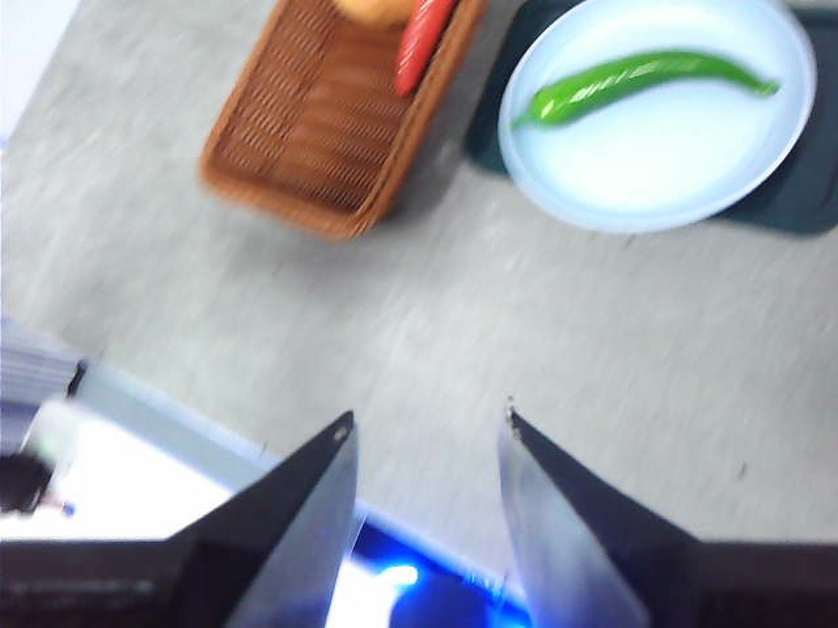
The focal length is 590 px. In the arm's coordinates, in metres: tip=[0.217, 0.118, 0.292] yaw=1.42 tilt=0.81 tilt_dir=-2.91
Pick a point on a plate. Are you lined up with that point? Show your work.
Plate: pixel (655, 164)
Spot straight below the gripper: (581, 500)
Offset right in the picture ≈ 0.070 m
Offset up in the picture ≈ 0.223 m
Picture right, in the arm's axes = (cos(yaw), sin(yaw)) = (cos(1.42), sin(1.42)) = (0.150, 0.989)
Picture up, in the arm's axes = (-sin(yaw), cos(yaw)) = (-0.989, 0.150)
Move = offset right * picture right + offset up * picture up = 0.070 * (0.150, 0.989) + 0.223 * (-0.989, 0.150) = (-0.210, 0.103) m
Target = tip + move = (0.217, 0.118) + (-0.210, 0.103) = (0.007, 0.221) m
Distance to move = sqrt((-0.210)^2 + 0.103^2) = 0.234 m
Lined up (within 0.02 m)? 0.234 >= 0.02, so no
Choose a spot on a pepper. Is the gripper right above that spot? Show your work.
Pepper: pixel (637, 76)
Spot straight below the gripper: (581, 500)
Offset right in the picture ≈ 0.065 m
Offset up in the picture ≈ 0.279 m
Picture right, in the arm's axes = (cos(yaw), sin(yaw)) = (cos(1.42), sin(1.42)) = (0.150, 0.989)
Picture up, in the arm's axes = (-sin(yaw), cos(yaw)) = (-0.989, 0.150)
Move = offset right * picture right + offset up * picture up = 0.065 * (0.150, 0.989) + 0.279 * (-0.989, 0.150) = (-0.266, 0.106) m
Target = tip + move = (0.217, 0.118) + (-0.266, 0.106) = (-0.049, 0.224) m
Distance to move = sqrt((-0.266)^2 + 0.106^2) = 0.286 m
Lined up (within 0.02 m)? 0.286 >= 0.02, so no
